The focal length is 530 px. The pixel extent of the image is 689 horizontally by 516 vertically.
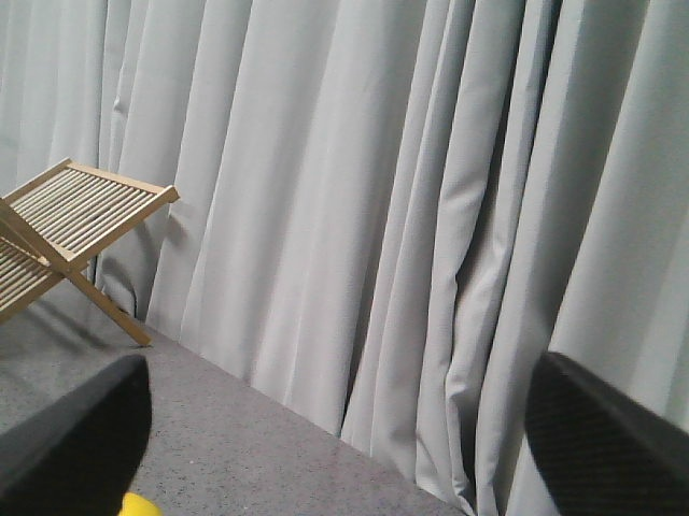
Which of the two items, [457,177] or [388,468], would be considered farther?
[388,468]

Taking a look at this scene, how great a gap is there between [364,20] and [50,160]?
95.1 centimetres

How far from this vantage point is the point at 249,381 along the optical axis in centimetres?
82.4

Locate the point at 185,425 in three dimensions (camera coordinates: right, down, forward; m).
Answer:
(-0.200, 0.221, 0.655)

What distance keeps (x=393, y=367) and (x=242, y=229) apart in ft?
1.10

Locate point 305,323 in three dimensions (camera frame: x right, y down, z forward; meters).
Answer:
(-0.060, 0.108, 0.741)

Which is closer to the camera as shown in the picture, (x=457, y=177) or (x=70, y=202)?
(x=457, y=177)

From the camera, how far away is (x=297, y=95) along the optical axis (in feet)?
2.60

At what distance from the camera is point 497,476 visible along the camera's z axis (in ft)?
1.83

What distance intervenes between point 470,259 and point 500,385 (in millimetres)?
136

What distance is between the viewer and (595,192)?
53.4cm

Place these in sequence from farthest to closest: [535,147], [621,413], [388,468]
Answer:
[388,468]
[535,147]
[621,413]

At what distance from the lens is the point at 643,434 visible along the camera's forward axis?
0.264 feet

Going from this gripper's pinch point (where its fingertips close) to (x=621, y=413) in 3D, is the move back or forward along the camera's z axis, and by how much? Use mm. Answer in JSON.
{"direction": "back", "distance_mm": 31}

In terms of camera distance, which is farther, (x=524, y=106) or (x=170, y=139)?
(x=170, y=139)

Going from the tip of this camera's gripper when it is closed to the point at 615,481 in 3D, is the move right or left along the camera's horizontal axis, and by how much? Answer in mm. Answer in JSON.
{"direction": "right", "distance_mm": 38}

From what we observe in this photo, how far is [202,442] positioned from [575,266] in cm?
45.8

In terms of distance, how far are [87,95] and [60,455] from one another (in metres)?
1.25

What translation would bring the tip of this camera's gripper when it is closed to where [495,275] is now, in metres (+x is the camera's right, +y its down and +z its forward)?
(0.153, -0.001, 0.431)

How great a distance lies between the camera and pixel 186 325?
0.91 m

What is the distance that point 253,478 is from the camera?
0.57 metres

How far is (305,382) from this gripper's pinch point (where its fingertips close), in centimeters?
64.6

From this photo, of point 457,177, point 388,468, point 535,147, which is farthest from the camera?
point 388,468

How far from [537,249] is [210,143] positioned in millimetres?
583

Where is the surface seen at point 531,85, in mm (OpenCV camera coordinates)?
(186, -163, 538)

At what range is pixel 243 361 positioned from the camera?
0.83m

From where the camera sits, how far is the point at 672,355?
19.18 inches
